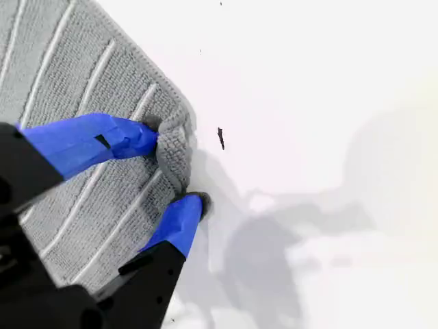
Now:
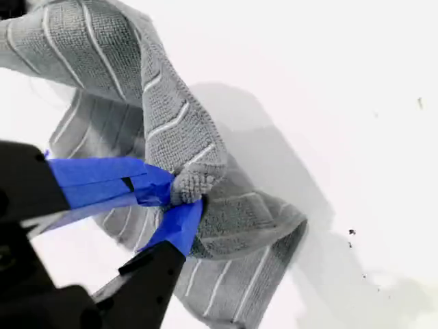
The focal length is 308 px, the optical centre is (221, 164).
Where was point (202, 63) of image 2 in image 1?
out of view
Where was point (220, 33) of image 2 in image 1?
out of view
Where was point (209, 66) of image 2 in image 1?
out of view
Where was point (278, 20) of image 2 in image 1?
out of view
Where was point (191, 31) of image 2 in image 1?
out of view
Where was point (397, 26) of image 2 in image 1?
out of view
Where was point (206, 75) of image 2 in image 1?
out of view
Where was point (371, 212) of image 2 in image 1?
hidden
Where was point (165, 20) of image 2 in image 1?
out of view
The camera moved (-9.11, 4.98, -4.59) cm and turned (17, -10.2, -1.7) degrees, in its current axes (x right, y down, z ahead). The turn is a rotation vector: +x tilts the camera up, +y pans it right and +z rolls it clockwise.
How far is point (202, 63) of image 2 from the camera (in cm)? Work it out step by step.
Match in image 1: out of view, so can't triangulate
Depth by eye ≈ 25.1 cm
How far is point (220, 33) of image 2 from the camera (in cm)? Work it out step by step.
Match in image 1: out of view, so can't triangulate
Depth by eye ≈ 23.9 cm
